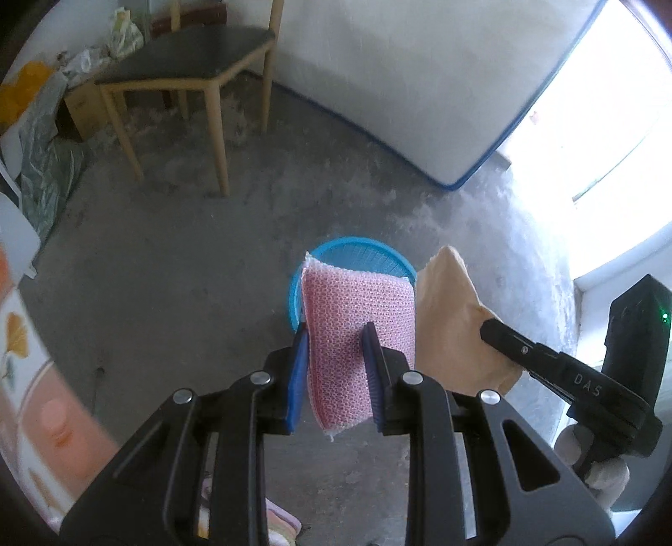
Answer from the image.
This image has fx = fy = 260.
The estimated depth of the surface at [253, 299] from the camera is 60.7 centimeters.
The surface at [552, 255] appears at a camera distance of 101.2 centimeters.
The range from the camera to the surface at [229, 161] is 74.6 centimeters.
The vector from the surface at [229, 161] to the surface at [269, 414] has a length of 85.6 centimeters.
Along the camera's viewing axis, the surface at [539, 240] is 101.2 centimeters out.
